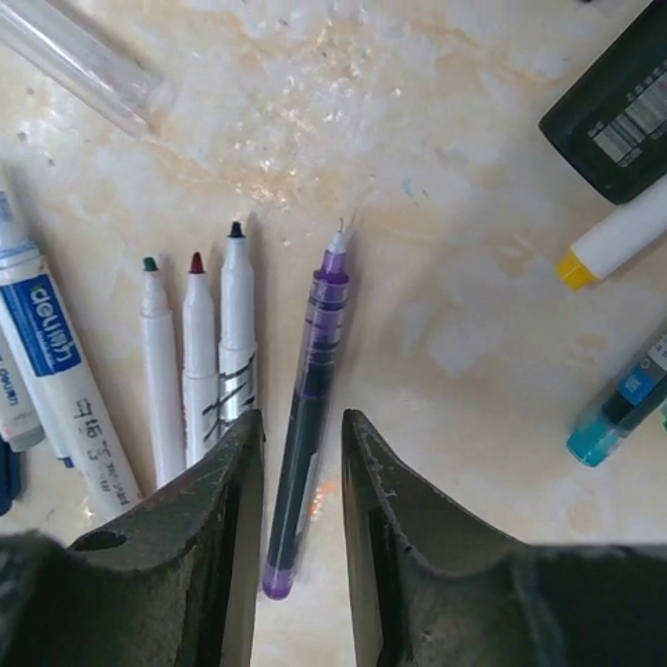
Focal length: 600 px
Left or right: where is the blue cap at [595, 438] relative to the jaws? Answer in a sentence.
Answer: Relative to the gripper, the blue cap at [595, 438] is on the right.
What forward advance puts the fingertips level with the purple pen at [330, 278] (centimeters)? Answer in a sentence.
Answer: Depth-wise, along the approach, the purple pen at [330, 278] lies in front of the fingers by 2.4 centimeters.
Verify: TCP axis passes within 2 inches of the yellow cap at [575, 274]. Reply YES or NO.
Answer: NO
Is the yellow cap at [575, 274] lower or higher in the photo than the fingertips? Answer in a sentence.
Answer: In the photo, the yellow cap at [575, 274] appears higher than the fingertips.
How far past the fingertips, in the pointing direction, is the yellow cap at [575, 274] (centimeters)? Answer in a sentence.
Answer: In the pointing direction, the distance still to close between the jaws and the yellow cap at [575, 274] is 1.3 centimeters.
